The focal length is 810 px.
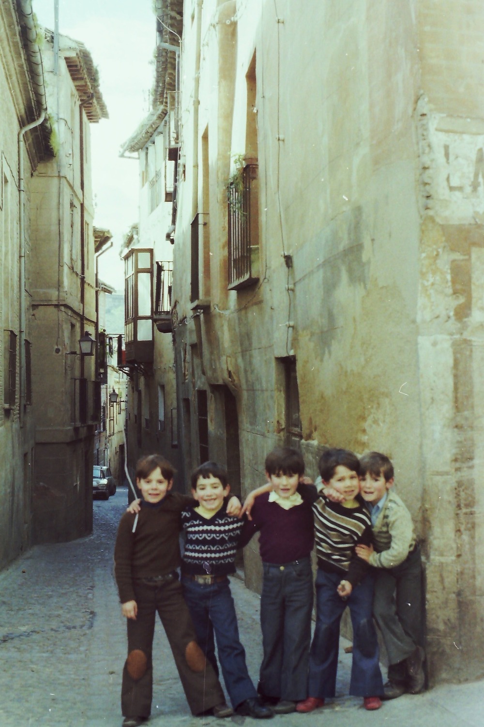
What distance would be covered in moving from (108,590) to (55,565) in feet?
12.7

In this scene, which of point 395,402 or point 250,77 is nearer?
point 395,402

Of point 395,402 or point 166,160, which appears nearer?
point 395,402

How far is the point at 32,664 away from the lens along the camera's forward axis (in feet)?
20.3

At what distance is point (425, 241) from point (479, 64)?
44.8 inches

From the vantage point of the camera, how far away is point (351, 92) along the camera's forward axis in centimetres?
566

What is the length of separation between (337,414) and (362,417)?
1.97 feet

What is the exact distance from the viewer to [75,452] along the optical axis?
2059 cm

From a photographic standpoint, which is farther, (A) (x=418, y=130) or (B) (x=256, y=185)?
(B) (x=256, y=185)

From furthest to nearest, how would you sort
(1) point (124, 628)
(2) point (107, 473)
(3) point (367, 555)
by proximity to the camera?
(2) point (107, 473)
(1) point (124, 628)
(3) point (367, 555)

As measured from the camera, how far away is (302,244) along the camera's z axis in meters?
7.16

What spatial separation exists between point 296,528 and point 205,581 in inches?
23.1

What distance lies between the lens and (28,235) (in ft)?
56.5

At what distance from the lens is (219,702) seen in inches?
173

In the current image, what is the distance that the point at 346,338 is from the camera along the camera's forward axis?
581cm

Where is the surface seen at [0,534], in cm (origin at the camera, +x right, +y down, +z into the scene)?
(-364, 258, 1216)

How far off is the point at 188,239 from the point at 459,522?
11388mm

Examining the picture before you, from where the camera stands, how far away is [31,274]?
62.0ft

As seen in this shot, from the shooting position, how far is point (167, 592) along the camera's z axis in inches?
177

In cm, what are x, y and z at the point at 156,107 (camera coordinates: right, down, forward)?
(-248, -744, 2345)

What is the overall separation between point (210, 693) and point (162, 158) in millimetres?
21895

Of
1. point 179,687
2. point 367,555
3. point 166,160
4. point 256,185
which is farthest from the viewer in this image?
point 166,160

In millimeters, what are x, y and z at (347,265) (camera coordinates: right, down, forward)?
(751, -699, 5734)
